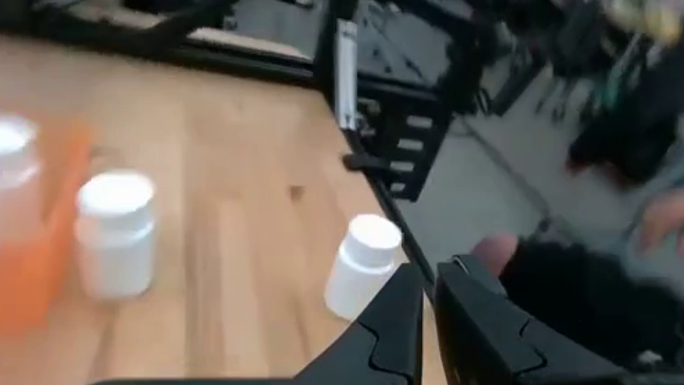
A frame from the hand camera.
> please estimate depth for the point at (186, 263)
The depth is 33.4 centimetres.
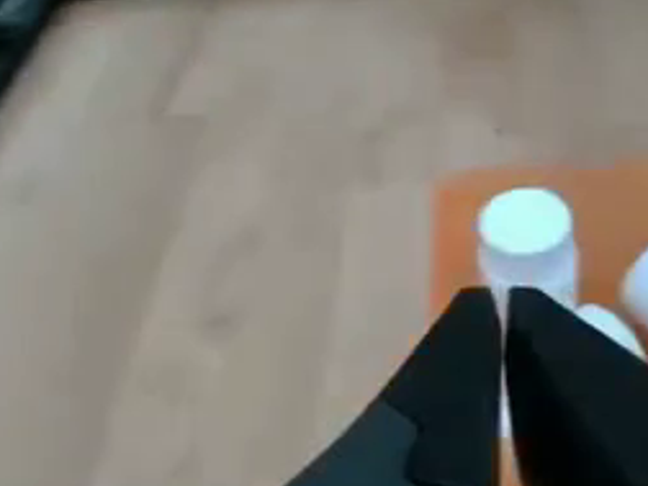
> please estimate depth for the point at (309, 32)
The depth is 56.7 centimetres.
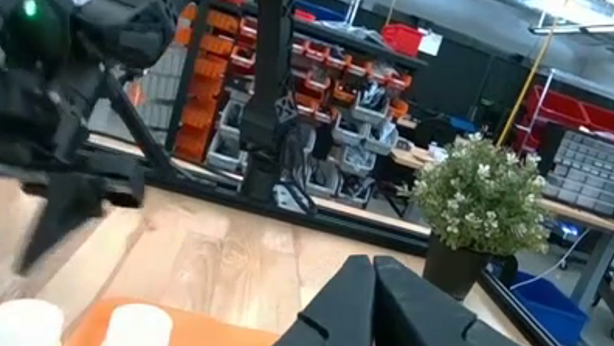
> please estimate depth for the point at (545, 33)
The depth is 491.3 centimetres.
